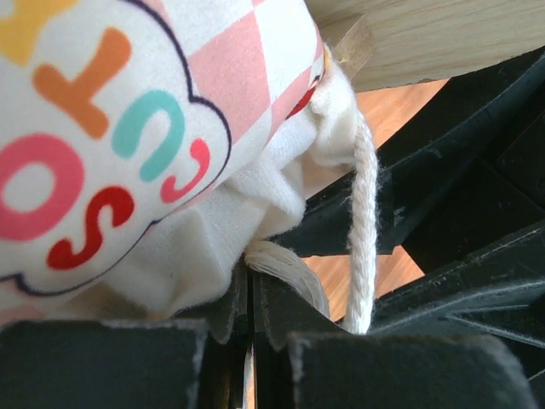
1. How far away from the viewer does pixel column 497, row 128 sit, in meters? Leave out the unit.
0.131
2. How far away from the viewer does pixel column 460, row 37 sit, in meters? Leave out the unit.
0.112
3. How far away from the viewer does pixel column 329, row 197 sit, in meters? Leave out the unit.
0.119
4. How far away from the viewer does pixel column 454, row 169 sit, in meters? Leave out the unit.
0.136
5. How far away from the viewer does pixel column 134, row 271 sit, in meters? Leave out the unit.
0.078
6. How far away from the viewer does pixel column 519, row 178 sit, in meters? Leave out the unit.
0.131
